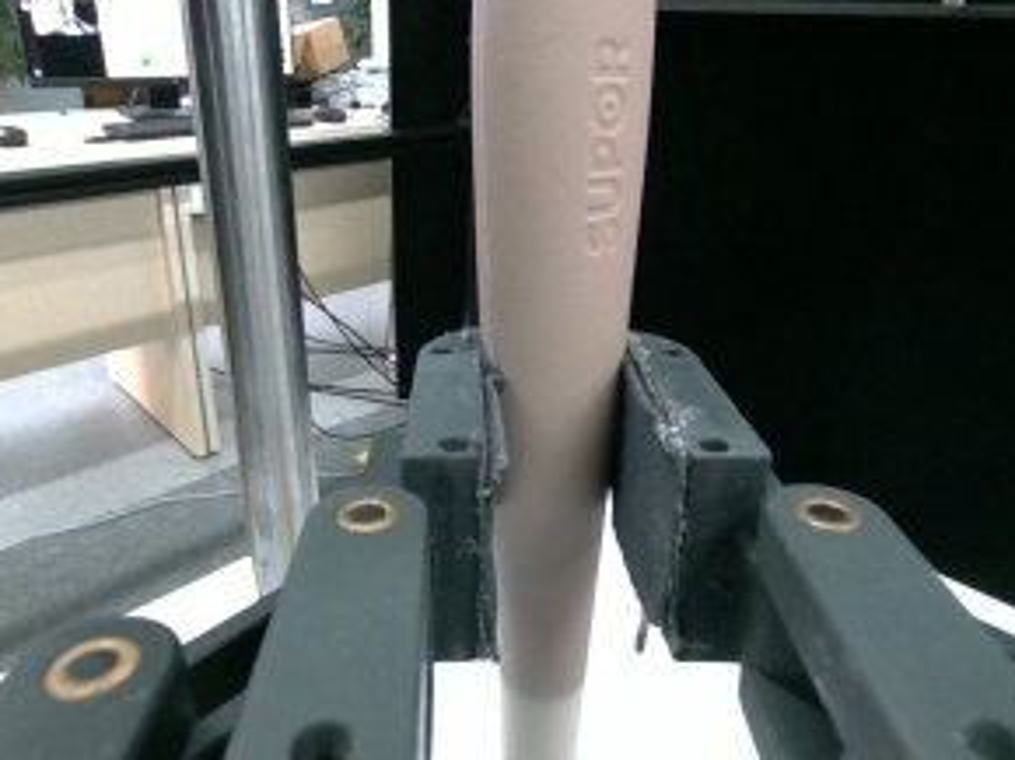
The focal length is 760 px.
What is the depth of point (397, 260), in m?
1.58
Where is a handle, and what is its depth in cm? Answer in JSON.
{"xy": [554, 236], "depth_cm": 8.6}
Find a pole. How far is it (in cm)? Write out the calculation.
Position in the image: (246, 236)
Opposite edges: (218, 257), (295, 250)
Size in pixels = sqrt((295 - 218)^2 + (257 - 250)^2) = 77 px
Physical size: about 1.6 cm
Distance = focal length * physical size / size in pixels = 760 * 1.6 / 77 = 15.8 cm
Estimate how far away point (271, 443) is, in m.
0.18
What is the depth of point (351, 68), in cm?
214.5
